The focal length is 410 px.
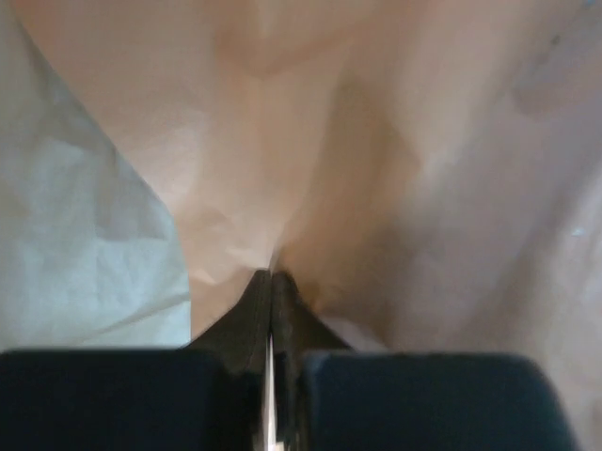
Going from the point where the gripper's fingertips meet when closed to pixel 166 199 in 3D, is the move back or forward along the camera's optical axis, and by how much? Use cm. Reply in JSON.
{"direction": "forward", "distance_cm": 2.7}

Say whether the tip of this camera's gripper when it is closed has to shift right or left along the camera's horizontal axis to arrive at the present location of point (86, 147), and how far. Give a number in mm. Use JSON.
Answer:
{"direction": "left", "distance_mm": 90}

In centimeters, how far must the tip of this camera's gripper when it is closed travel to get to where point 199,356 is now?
11.5

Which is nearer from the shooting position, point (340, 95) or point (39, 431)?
point (39, 431)

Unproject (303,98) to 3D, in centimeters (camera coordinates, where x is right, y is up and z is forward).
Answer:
(0.1, 4.6, 14.8)

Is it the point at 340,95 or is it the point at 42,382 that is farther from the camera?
the point at 340,95

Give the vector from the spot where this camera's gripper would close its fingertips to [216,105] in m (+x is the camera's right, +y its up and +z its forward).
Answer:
(-0.024, 0.068, 0.013)

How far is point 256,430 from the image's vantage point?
56mm

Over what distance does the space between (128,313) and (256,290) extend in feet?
0.338

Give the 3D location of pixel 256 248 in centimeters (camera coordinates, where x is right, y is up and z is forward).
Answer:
(-1.8, -0.9, 16.3)

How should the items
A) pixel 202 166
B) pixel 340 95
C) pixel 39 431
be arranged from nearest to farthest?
pixel 39 431
pixel 340 95
pixel 202 166

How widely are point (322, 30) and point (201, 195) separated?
0.079 metres

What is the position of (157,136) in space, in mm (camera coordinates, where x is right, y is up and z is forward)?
(-62, 38, 172)

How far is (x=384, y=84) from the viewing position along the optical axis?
0.456ft

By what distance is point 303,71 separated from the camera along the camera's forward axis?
14.6 cm

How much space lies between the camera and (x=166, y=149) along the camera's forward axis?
0.565 feet

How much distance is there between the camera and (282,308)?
0.104 meters

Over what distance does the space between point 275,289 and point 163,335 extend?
91 millimetres

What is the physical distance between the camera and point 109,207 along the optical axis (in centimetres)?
18.4

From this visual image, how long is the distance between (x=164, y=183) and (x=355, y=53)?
3.72 inches

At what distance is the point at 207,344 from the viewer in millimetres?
81

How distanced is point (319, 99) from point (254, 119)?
28 mm

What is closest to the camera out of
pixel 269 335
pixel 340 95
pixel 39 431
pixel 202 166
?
pixel 39 431

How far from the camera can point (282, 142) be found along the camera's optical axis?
0.506ft

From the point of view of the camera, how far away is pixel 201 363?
33 mm

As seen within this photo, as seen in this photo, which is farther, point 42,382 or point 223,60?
point 223,60
